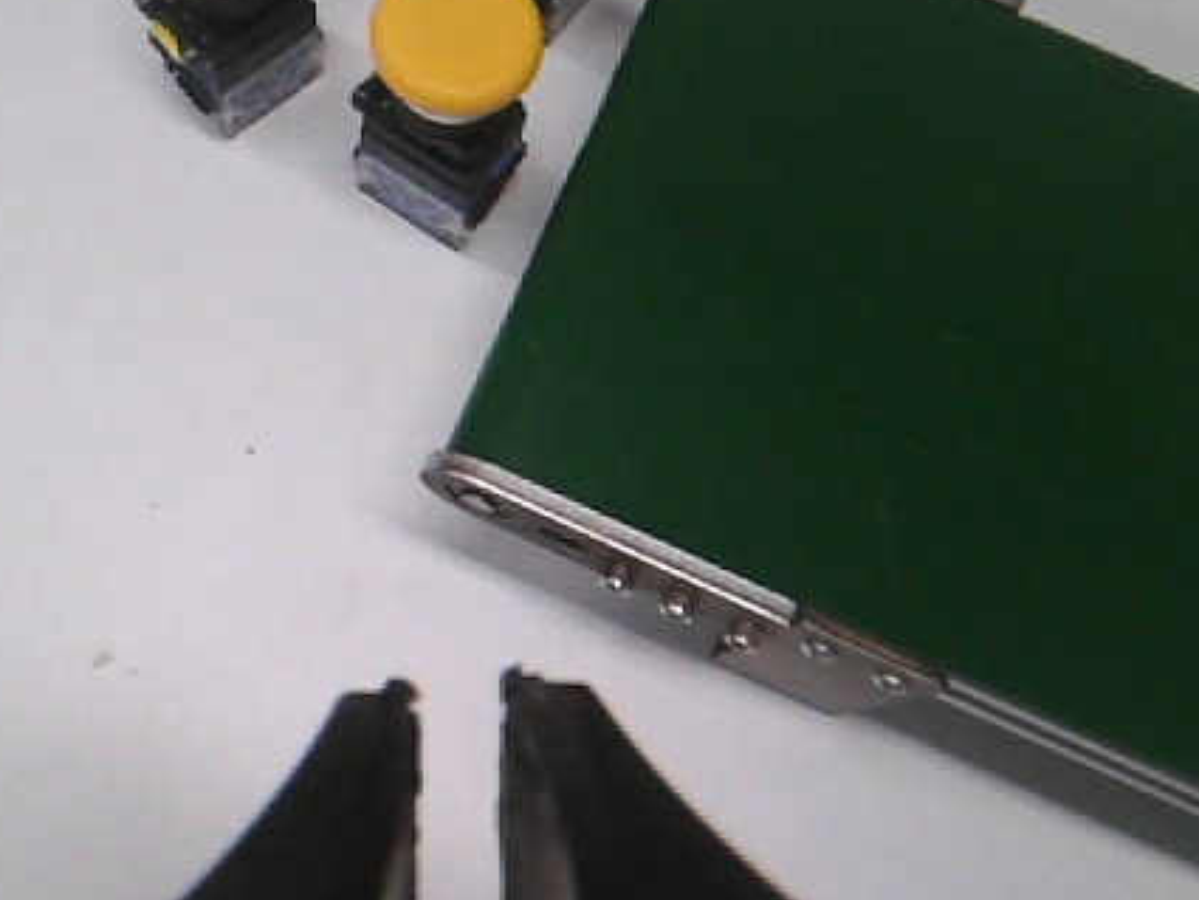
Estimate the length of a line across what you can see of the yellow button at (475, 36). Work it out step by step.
Real size: about 3.8 cm
Opposite edges: (370, 36), (543, 36)
Apparent size = 543 - 370 = 173 px
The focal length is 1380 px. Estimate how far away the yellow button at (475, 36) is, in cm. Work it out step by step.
Depth = focal length * real size / apparent size = 1380 * 3.8 / 173 = 30.3 cm
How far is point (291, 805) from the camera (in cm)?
10.1
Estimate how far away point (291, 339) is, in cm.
36.1
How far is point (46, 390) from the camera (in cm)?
35.2
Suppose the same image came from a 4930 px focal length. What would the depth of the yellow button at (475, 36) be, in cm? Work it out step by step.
Depth = focal length * real size / apparent size = 4930 * 3.8 / 173 = 108.3 cm
